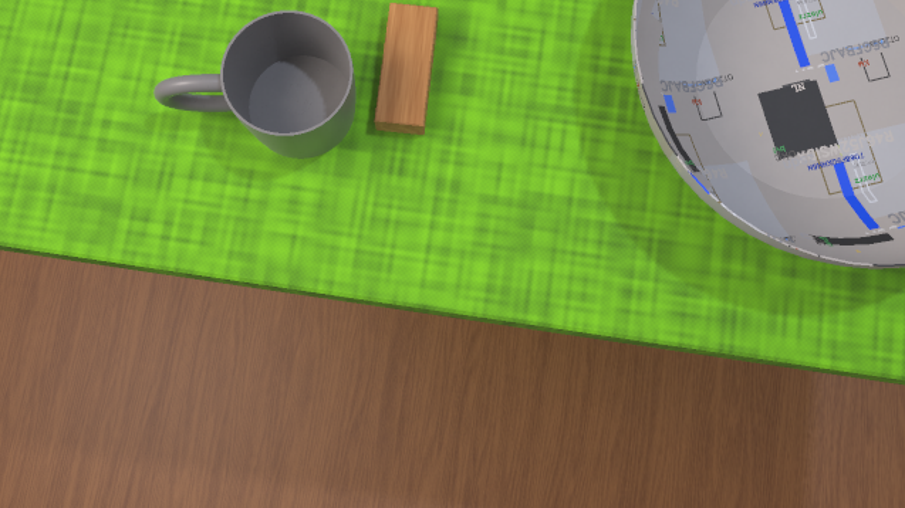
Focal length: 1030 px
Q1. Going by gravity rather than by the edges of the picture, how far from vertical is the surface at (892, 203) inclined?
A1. 53°

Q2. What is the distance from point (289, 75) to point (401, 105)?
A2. 7cm

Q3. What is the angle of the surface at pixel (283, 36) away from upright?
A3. 3°

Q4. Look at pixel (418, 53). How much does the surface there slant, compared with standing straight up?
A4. 90°

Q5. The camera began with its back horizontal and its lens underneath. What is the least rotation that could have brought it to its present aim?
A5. 9°

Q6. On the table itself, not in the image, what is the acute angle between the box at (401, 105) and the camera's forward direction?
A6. 3°

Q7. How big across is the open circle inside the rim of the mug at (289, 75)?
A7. 7cm

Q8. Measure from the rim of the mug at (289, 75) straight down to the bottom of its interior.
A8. 6cm

